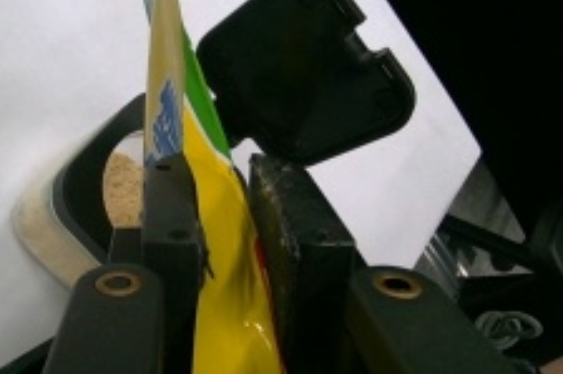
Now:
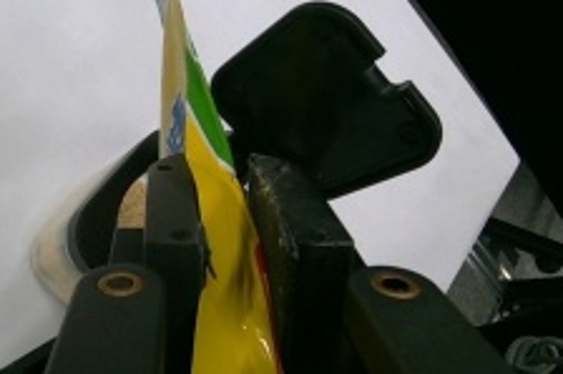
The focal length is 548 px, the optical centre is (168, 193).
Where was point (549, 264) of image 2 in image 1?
[503, 262]
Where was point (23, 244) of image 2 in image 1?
[5, 207]
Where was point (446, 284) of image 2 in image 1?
[409, 265]
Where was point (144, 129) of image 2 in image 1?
[126, 97]
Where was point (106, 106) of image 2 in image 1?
[90, 76]
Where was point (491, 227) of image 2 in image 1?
[450, 224]
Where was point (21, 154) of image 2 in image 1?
[4, 118]
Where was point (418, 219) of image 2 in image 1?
[385, 202]
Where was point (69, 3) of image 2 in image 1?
out of view
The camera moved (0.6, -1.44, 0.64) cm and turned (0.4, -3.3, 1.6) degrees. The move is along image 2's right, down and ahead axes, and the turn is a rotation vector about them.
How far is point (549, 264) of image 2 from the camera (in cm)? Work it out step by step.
Match in image 1: (503, 262)
Lens distortion: small
Corrected for the turn = (503, 262) rotated by (-0.4, 3.3, -1.6) degrees = (550, 258)
Shift in y = 258 - 264 = -6 px, too small to triangulate
Estimated depth ~ 131.3 cm
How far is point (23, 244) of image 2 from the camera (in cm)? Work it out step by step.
Match in image 1: (5, 207)
Lens distortion: small
Corrected for the turn = (5, 207) rotated by (-0.4, 3.3, -1.6) degrees = (39, 215)
Shift in y = 215 - 244 = -29 px
Pixels from centre = 215 - 193 = 22 px
Depth = (focal length * move down - pixels from centre * move ahead) / shift = (548 * (-1.44) - 22 * 0.64) / (-29) = (-789.12 - 14.08) / (-29) = -803.2 / (-29) = 27.7 cm
